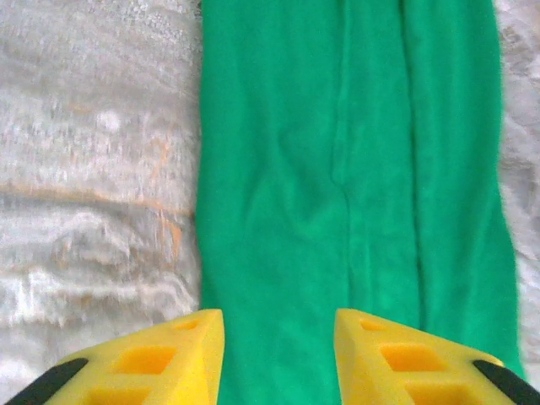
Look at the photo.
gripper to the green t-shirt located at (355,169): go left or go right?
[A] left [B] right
[B] right

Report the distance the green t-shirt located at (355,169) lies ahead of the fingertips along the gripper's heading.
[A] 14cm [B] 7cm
[A] 14cm

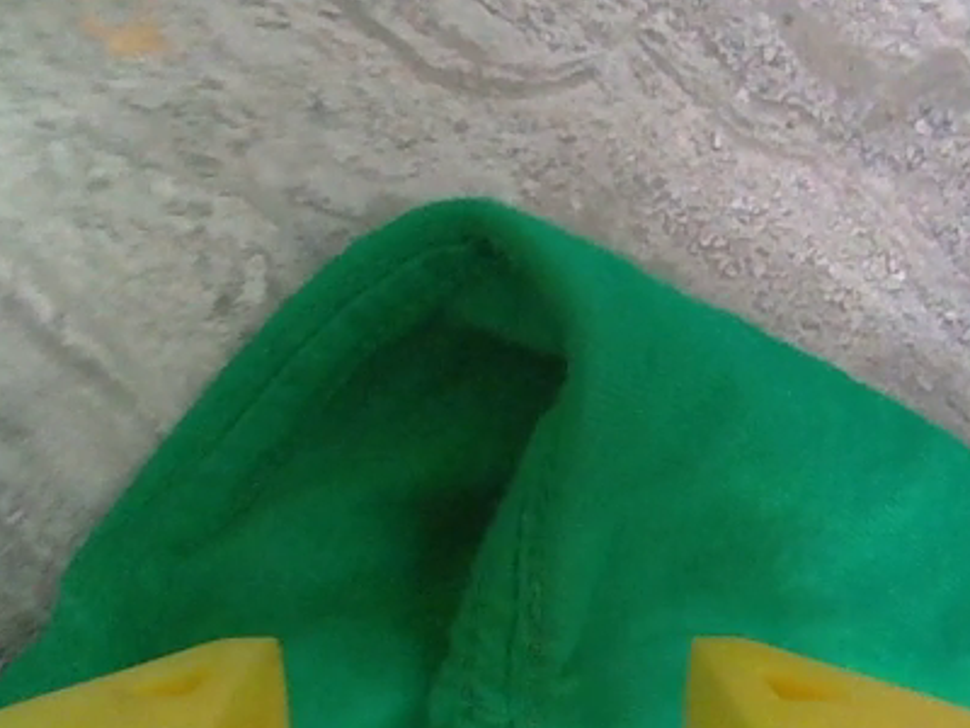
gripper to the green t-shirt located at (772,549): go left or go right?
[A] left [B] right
[B] right

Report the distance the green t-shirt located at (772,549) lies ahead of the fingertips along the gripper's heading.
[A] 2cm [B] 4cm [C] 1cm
[B] 4cm

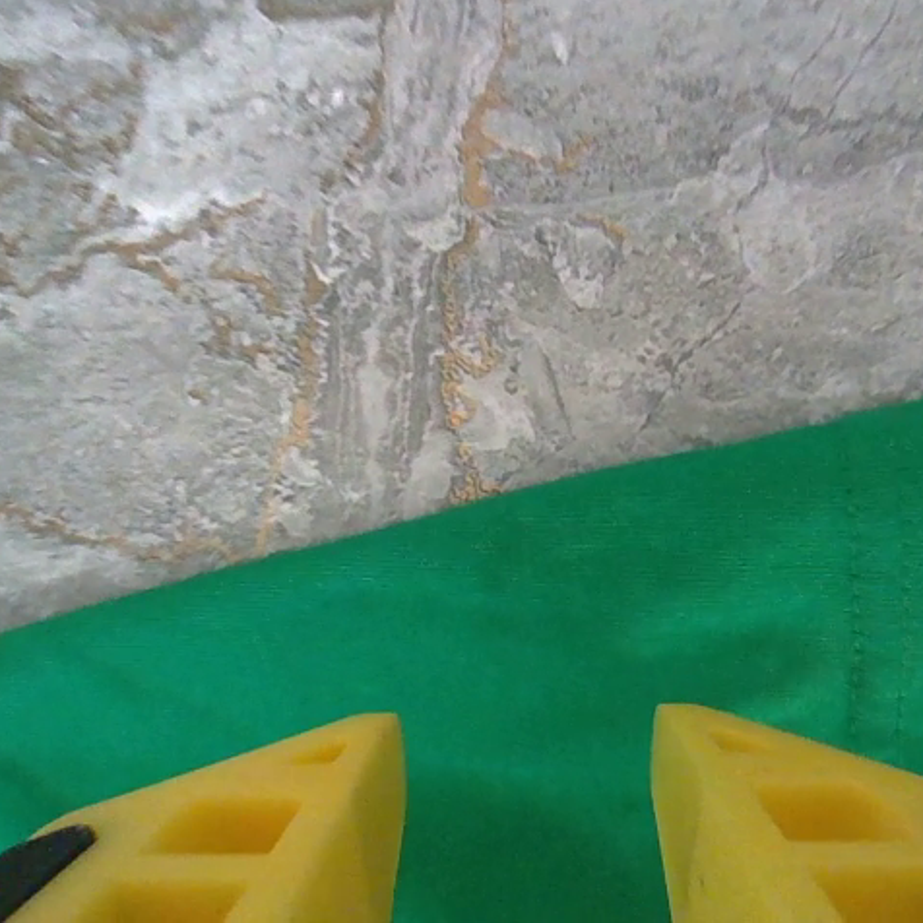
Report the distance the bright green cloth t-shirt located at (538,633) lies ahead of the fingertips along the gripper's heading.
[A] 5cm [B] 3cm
[B] 3cm

